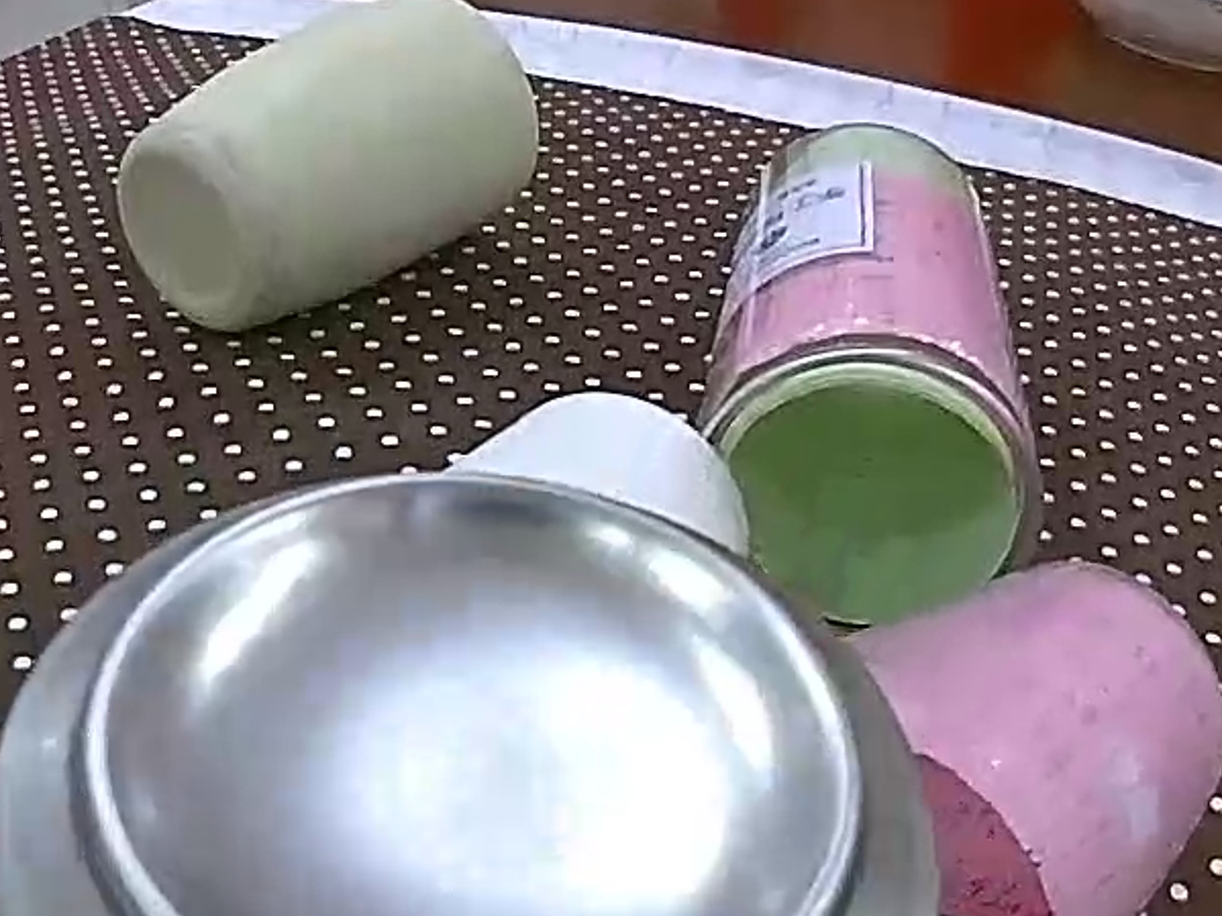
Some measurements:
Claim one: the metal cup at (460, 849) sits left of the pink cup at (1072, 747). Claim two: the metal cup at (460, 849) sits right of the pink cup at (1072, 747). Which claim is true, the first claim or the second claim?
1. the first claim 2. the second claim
1.
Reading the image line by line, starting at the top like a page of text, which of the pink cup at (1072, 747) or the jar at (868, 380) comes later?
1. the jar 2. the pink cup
2.
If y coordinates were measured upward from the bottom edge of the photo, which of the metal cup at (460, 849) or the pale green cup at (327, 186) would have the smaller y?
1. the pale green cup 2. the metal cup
2.
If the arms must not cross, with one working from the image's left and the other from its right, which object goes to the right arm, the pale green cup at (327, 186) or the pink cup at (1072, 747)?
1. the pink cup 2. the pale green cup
1.
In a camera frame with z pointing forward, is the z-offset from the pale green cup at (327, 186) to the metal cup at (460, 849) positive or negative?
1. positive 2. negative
2.
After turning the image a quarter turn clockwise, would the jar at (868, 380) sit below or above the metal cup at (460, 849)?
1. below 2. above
1.
